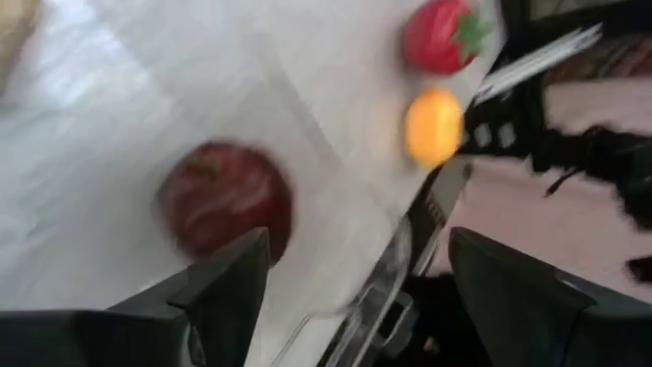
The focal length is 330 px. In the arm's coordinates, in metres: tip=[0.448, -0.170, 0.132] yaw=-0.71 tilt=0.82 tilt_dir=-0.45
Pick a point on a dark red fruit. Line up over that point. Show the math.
Dark red fruit: at (226, 199)
Where the gripper would land: (253, 213)
Error right in the image ~ -0.009 m
Error up in the image ~ 0.008 m
Image right, in the arm's axes = (cos(yaw), sin(yaw)) = (cos(-0.71), sin(-0.71)) = (0.758, -0.652)
Image up, in the arm's axes = (-sin(yaw), cos(yaw)) = (0.652, 0.758)
Move = error right * image right + error up * image up = -0.009 * (0.758, -0.652) + 0.008 * (0.652, 0.758) = (-0.002, 0.012) m
Target = tip + move = (0.448, -0.170) + (-0.002, 0.012) = (0.446, -0.158) m
Length of the move = sqrt((-0.002)**2 + 0.012**2) = 0.012 m
Lined up to begin with (within 0.02 m)? 0.012 < 0.02, so yes
